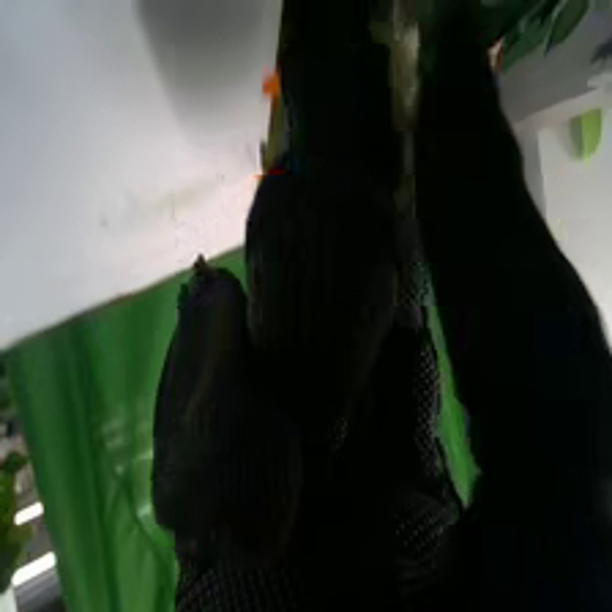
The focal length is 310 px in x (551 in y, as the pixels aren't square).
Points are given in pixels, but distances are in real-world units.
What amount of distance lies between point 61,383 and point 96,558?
428 mm

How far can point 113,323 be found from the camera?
1.270 meters

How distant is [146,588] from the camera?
1279 mm

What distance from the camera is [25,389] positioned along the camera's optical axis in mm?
1171

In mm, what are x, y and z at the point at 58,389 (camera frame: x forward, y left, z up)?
(1226, 1004, -193)

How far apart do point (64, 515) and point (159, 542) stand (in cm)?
37.0

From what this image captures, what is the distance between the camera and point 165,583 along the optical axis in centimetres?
129.0

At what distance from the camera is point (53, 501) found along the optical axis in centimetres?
121.5

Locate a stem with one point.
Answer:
(405, 102)

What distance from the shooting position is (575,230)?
7.627 ft

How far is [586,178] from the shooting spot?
7.507ft

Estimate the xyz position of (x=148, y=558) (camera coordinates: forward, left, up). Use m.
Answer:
(1.284, 0.671, -0.602)

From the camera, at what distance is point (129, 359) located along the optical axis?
128.9cm

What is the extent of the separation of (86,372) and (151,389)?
0.259 m

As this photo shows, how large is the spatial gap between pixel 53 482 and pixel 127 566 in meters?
0.343
